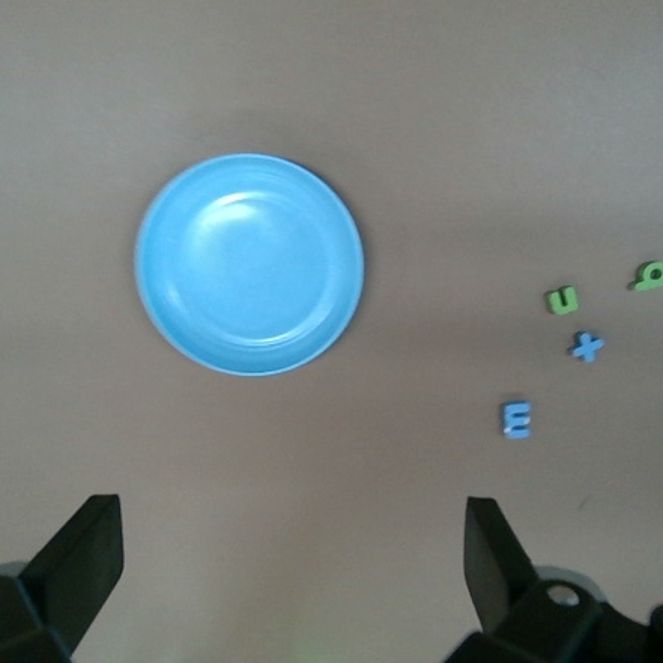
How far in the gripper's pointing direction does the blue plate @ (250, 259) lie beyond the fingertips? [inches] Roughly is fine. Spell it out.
Fifteen inches.
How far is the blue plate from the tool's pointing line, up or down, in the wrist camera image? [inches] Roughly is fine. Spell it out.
Up: three inches.
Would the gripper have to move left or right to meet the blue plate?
Left.
